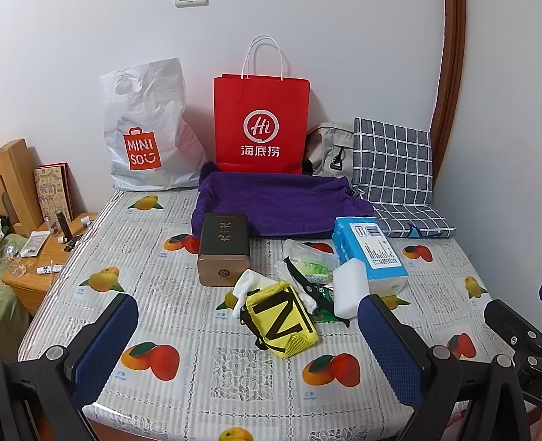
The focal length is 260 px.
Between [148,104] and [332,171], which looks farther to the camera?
[332,171]

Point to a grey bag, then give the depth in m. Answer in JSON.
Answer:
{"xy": [332, 150], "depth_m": 0.676}

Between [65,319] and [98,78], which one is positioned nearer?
[65,319]

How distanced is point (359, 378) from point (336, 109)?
690 mm

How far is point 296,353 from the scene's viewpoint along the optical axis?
33.0 centimetres

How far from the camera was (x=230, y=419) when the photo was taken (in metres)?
0.24

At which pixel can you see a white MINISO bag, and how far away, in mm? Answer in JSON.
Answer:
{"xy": [150, 133], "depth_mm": 504}

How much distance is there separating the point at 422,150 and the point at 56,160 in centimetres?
119.5

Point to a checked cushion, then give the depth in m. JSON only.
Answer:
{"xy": [398, 172], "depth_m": 0.640}

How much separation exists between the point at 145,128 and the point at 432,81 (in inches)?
34.42

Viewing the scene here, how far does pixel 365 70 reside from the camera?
654mm

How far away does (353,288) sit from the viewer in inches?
14.36

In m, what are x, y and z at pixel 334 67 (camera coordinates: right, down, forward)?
(0.189, -0.433, 0.645)

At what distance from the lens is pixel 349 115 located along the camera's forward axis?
2.408 ft

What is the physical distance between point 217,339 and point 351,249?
260 mm

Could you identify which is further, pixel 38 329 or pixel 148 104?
pixel 148 104

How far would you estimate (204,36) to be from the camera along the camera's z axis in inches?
22.16

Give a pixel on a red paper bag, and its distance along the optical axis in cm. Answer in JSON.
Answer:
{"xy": [261, 124], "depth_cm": 60.9}

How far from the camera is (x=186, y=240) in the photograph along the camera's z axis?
493 millimetres

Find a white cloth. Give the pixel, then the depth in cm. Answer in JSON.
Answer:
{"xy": [246, 289], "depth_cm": 37.2}

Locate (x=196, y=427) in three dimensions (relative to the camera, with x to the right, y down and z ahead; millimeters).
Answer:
(-82, 244, 229)

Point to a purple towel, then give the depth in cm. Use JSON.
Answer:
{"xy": [278, 202], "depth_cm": 62.8}

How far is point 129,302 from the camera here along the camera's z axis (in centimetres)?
9.3
